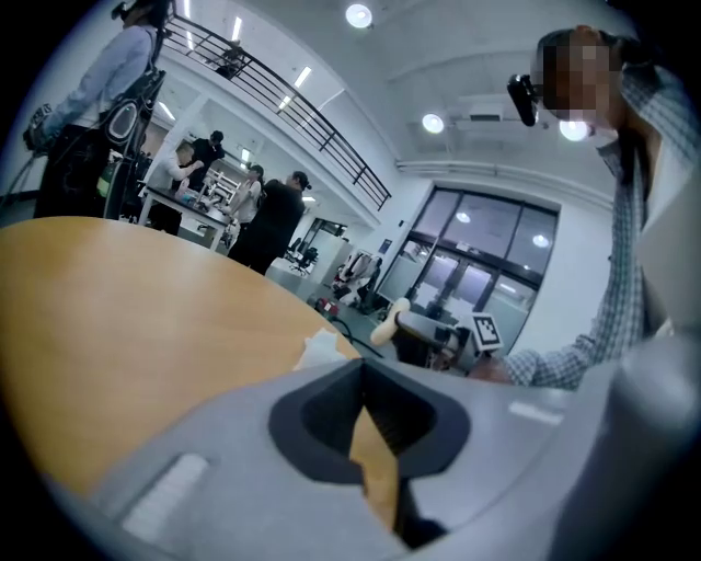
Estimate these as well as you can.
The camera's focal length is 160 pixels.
pixel 333,142 observed depth (cm)	305
pixel 439,307 observed depth (cm)	318
pixel 501,301 observed depth (cm)	254
pixel 472,140 observed depth (cm)	263
pixel 332,298 observed depth (cm)	358
